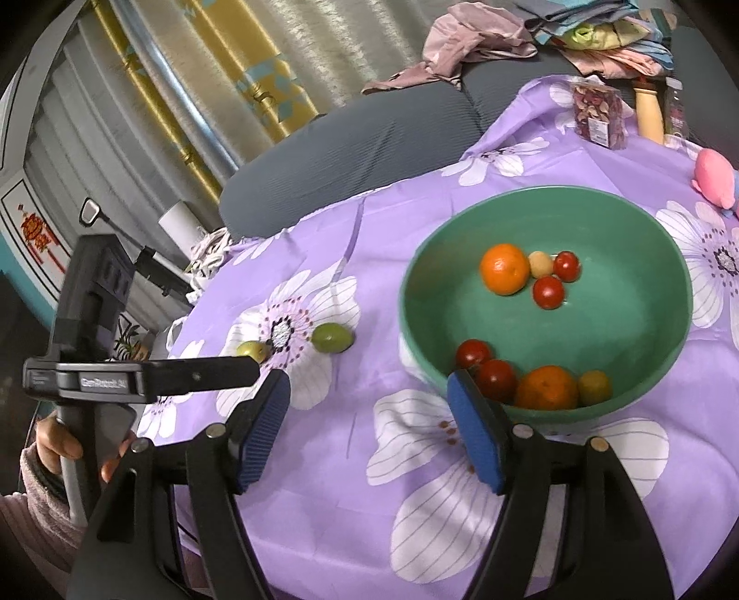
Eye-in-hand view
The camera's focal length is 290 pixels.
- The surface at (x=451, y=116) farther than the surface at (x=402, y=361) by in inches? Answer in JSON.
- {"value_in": 11.0}
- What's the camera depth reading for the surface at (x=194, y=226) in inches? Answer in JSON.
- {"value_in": 44.8}
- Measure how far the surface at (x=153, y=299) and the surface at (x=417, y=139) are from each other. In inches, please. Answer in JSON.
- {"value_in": 86.2}
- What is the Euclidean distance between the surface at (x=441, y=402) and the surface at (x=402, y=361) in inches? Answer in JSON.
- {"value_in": 1.8}
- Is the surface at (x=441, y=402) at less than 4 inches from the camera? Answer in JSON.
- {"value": false}
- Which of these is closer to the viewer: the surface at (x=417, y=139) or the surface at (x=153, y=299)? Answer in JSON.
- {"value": "surface at (x=417, y=139)"}
